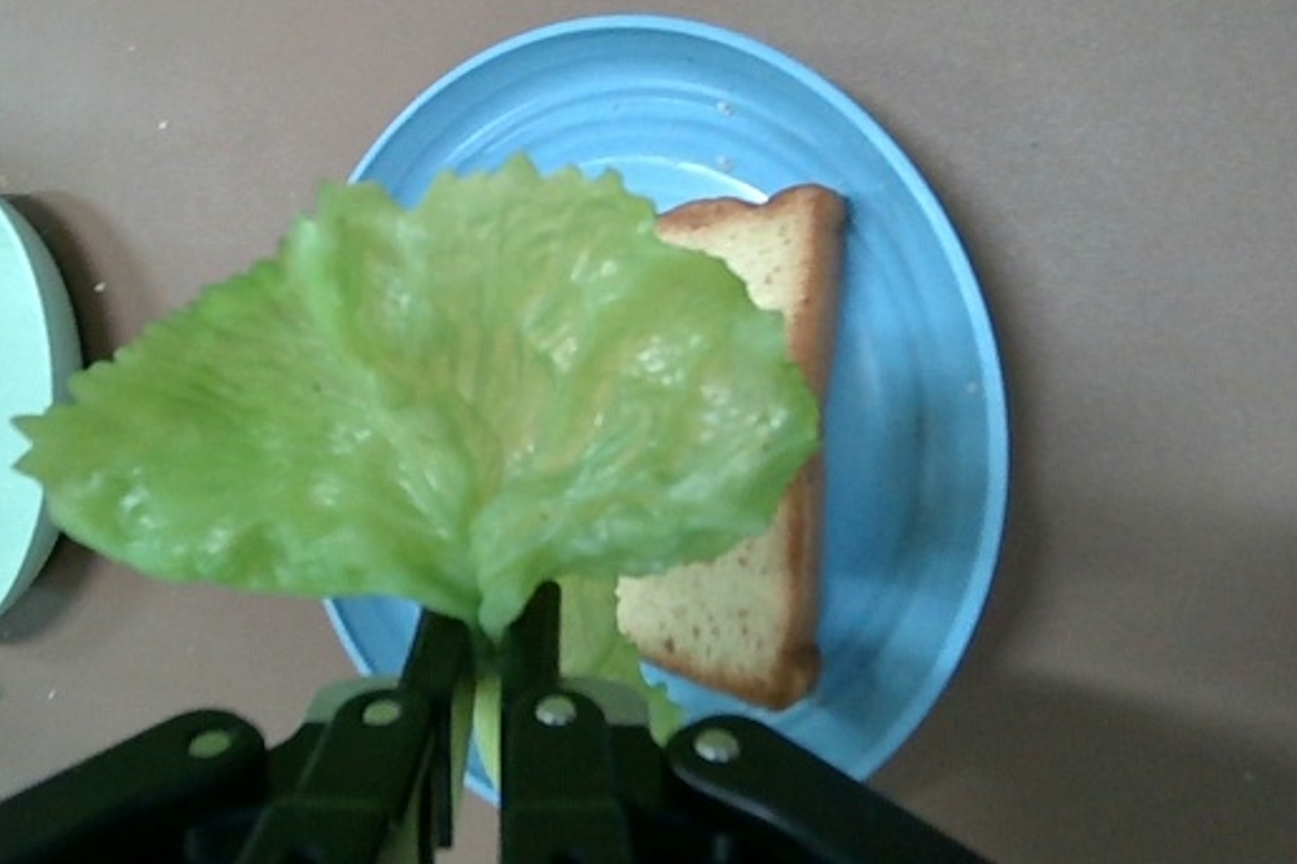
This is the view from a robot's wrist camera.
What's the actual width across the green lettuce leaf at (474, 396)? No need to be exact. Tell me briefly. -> roughly 10 centimetres
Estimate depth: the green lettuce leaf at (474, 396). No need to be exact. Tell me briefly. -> The green lettuce leaf at (474, 396) sits about 14 centimetres away.
